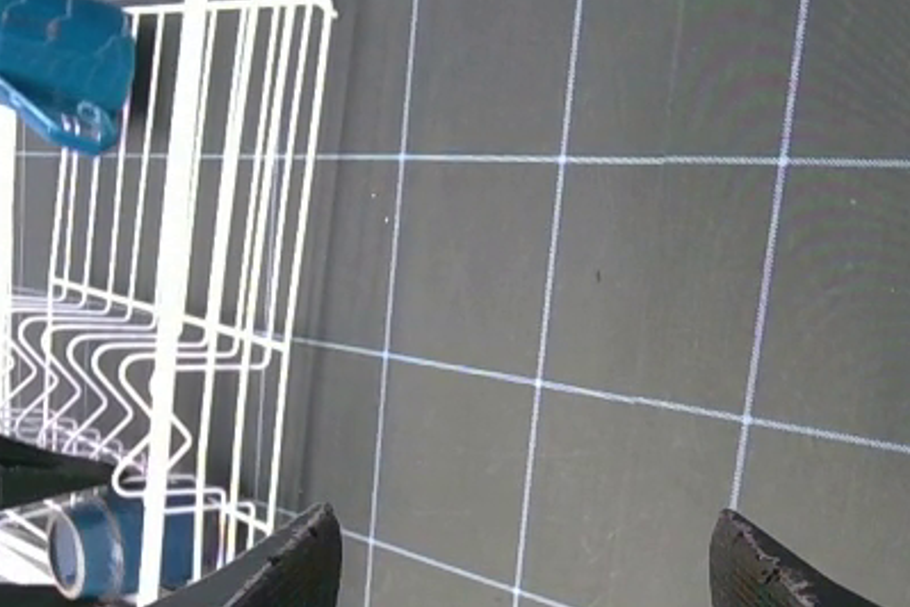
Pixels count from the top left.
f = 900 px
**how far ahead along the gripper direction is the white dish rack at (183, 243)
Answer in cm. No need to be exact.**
25 cm.

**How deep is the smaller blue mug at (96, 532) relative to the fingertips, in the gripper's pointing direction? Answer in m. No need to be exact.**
0.20 m.

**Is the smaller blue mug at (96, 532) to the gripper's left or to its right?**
Left.

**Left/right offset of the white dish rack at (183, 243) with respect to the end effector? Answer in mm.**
168 mm left.

